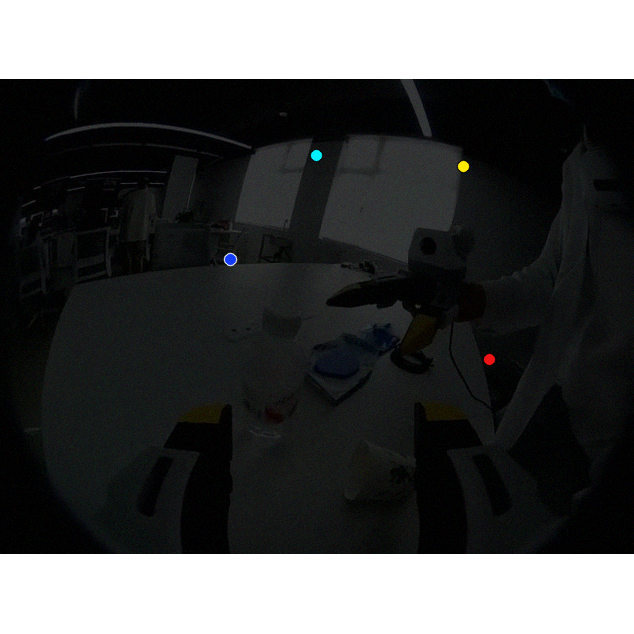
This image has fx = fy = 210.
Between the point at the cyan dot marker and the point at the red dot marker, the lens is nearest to the point at the red dot marker.
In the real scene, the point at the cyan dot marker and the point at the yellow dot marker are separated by 2.23 metres, point to point.
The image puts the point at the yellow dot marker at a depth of 1.60 metres.
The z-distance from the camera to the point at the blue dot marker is 2.51 metres.
